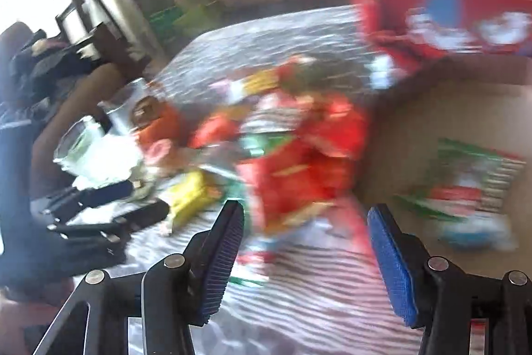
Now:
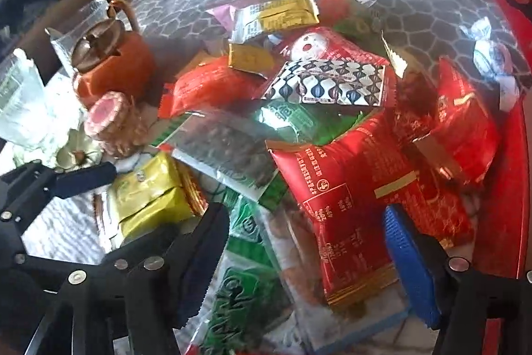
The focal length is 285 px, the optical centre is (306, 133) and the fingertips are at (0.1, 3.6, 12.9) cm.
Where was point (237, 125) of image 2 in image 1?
[232, 148]
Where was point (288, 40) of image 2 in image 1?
[259, 99]
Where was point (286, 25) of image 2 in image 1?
[260, 89]
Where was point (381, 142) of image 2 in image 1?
[294, 147]
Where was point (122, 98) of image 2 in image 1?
[170, 141]
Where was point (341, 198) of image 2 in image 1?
[273, 179]
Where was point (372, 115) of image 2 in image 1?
[291, 133]
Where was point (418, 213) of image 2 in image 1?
[311, 179]
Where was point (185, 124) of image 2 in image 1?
[207, 151]
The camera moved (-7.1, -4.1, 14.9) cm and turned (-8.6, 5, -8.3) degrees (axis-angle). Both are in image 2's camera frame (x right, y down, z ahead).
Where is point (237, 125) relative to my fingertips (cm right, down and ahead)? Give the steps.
Match in image 1: (232, 148)
Lens distortion: small
With the camera's turn undone = (232, 148) rotated by (8.6, -5, 8.3) degrees = (206, 92)
Disparity in y = 92 - 125 = -33 px
Pixels from centre = 92 - 133 = -41 px
Depth = (focal length * move down - pixels from centre * move ahead) / disparity = (285 * (-4.1) - (-41) * 14.9) / (-33) = (-1168.5 - (-610.9)) / (-33) = -557.6 / (-33) = 16.9 cm
Right of the camera = (x - centre x) * depth / focal length = (237 - 306) * 16.9 / 285 = -4.1 cm
Down from the camera = (y - centre y) * depth / focal length = (125 - 133) * 16.9 / 285 = -0.5 cm
Offset = (right, down, depth) - fingertips = (-4.1, -0.5, 16.9) - (0.1, 3.6, 12.9) = (-4.2, -4.1, 4.0) cm
Is that point where the fingertips would close? no
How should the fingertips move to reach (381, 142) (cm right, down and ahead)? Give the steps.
Match in image 1: (294, 147)
Lens distortion: small
With the camera's turn undone = (294, 147) rotated by (8.6, -5, 8.3) degrees = (270, 100)
Disparity in x = 270 - 381 = -111 px
Pixels from centre = 270 - 306 = -36 px
Depth = (focal length * move right - pixels from centre * move ahead) / disparity = (285 * (-7.1) - (-36) * 14.9) / (-111) = (-2023.5 - (-536.4)) / (-111) = -1487.1 / (-111) = 13.4 cm
Right of the camera = (x - centre x) * depth / focal length = (381 - 306) * 13.4 / 285 = 3.5 cm
Down from the camera = (y - centre y) * depth / focal length = (142 - 133) * 13.4 / 285 = 0.4 cm
Offset = (right, down, depth) - fingertips = (3.5, 0.4, 13.4) - (0.1, 3.6, 12.9) = (3.4, -3.2, 0.5) cm
Is that point where the fingertips would close? no
